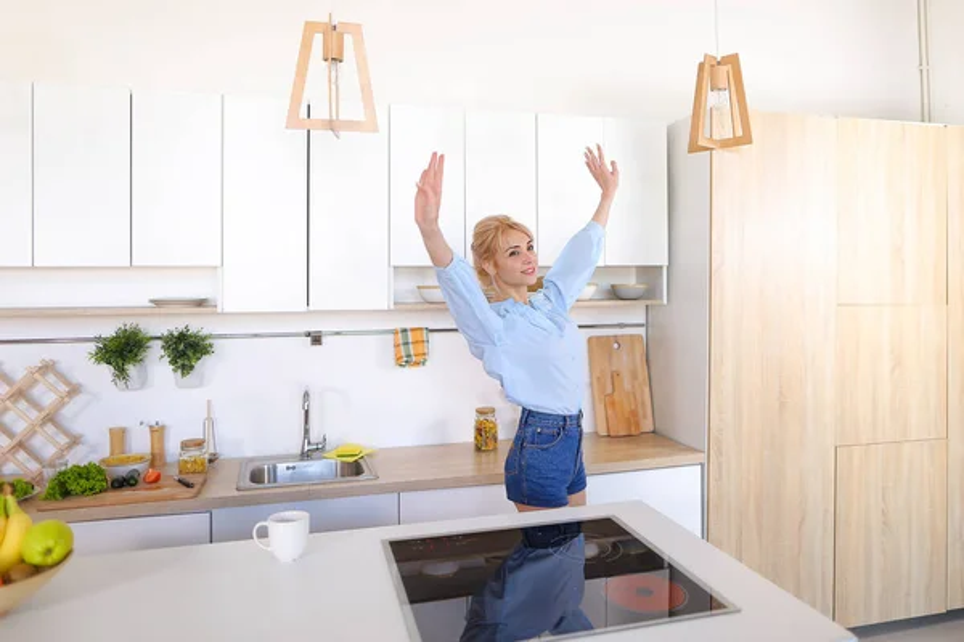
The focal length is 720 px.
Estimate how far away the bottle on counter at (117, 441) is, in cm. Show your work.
Edges: (117, 426), (117, 456)
Actual size ≈ 11.0 cm
Size in pixels = 456 − 426 = 30 px
Distance = focal length × actual size / size in pixels = 720 × 11.0 / 30 = 264.0 cm
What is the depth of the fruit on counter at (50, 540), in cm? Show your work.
Edges: (21, 543), (74, 543)
Actual size ≈ 8.6 cm
Size in pixels = 74 − 21 = 53 px
Distance = focal length × actual size / size in pixels = 720 × 8.6 / 53 = 116.8 cm
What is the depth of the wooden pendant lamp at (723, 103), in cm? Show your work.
Edges: (718, 56), (718, 150)
Actual size ≈ 25.1 cm
Size in pixels = 150 − 56 = 94 px
Distance = focal length × actual size / size in pixels = 720 × 25.1 / 94 = 192.3 cm
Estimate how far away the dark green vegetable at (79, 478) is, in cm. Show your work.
Edges: (44, 490), (108, 480)
Actual size ≈ 20.4 cm
Size in pixels = √((108 − 44)² + (490 − 480)²) = 65 px
Distance = focal length × actual size / size in pixels = 720 × 20.4 / 65 = 226.0 cm
